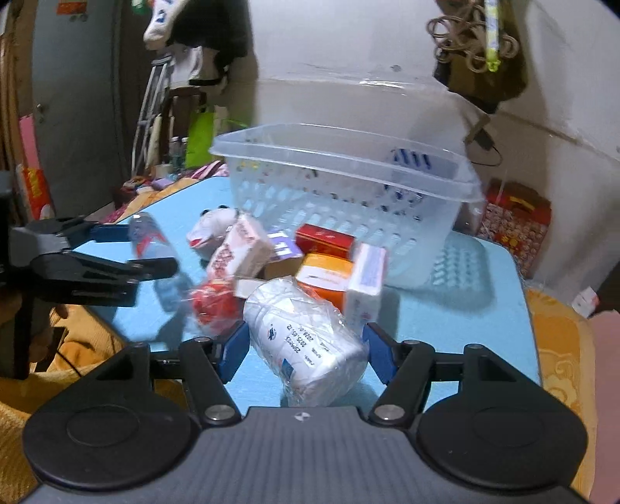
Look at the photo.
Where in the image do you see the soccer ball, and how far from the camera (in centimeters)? no soccer ball visible
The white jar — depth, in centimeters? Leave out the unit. 12
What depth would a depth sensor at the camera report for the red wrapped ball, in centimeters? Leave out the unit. 21
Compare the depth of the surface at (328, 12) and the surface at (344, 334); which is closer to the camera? surface at (344, 334)
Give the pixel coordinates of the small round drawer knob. no small round drawer knob visible
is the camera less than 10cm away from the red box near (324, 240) no
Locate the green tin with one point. no green tin in view
